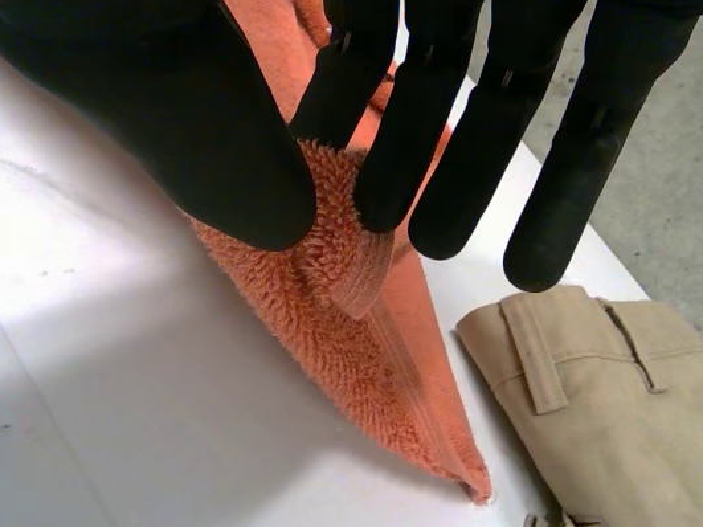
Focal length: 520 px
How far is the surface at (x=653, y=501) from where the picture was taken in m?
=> 0.184
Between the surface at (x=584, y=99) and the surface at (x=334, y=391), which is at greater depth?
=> surface at (x=334, y=391)
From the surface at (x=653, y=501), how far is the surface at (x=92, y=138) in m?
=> 0.243
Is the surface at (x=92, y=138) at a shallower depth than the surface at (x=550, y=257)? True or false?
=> False
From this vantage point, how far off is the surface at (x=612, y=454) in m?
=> 0.194
